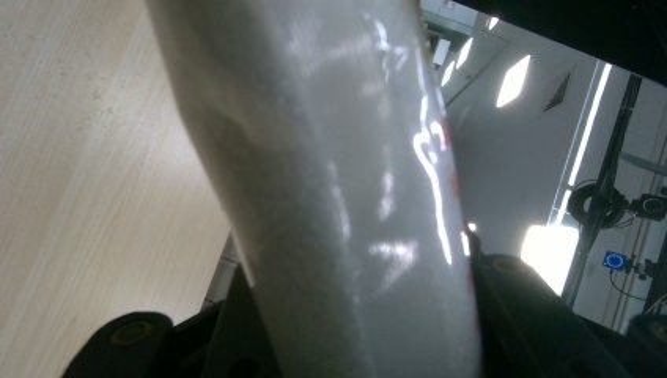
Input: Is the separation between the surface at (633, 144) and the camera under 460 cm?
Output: Yes
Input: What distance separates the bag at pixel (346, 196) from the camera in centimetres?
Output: 6.1
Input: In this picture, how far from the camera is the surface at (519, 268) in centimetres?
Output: 7.4
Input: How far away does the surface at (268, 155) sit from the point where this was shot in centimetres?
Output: 5.9
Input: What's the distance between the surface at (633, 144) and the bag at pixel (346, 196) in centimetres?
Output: 330.6
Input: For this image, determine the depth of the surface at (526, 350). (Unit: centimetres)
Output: 5.5
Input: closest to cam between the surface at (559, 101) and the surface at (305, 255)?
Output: surface at (305, 255)
